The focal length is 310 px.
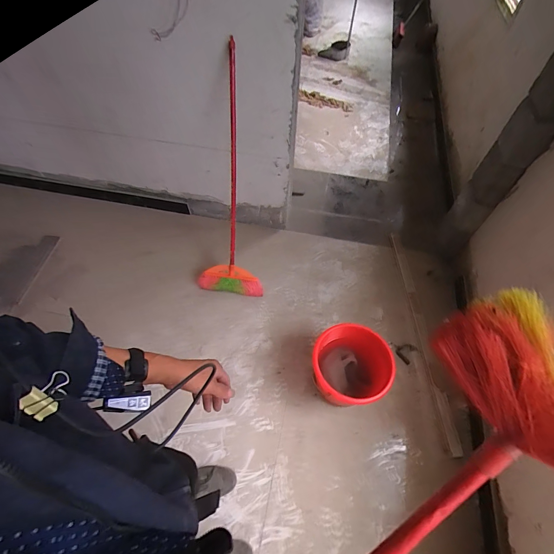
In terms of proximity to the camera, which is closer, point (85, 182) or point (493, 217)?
point (493, 217)

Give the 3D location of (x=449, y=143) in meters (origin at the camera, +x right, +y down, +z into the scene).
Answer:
(1.281, -0.990, 2.325)

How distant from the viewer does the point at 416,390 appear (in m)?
1.35

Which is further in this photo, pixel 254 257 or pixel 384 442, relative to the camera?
pixel 254 257

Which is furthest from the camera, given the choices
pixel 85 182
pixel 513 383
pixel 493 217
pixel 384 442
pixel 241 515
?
pixel 85 182

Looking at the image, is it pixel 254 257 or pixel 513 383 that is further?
pixel 254 257

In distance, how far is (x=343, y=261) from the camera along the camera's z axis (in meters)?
1.76

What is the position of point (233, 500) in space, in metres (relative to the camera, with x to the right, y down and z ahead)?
(-0.162, 0.822, 1.151)

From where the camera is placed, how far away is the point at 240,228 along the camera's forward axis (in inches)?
72.73

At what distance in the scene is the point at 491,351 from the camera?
30.1 centimetres

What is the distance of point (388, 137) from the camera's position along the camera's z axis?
98.55 inches

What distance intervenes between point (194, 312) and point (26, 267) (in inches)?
38.85

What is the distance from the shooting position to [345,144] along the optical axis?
2.41m

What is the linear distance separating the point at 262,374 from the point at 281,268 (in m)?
0.59

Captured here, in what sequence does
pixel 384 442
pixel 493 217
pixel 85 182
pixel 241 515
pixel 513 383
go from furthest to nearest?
pixel 85 182, pixel 493 217, pixel 384 442, pixel 241 515, pixel 513 383

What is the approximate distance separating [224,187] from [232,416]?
116.3 cm

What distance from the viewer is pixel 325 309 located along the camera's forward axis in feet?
5.20

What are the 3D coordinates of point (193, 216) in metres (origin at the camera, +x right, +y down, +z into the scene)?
(-0.509, -0.370, 1.907)

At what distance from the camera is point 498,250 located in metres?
1.42

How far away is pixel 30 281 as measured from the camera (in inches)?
67.22

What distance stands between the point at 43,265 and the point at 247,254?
3.666ft

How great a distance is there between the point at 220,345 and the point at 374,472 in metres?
0.82

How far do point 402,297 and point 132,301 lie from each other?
4.699 feet
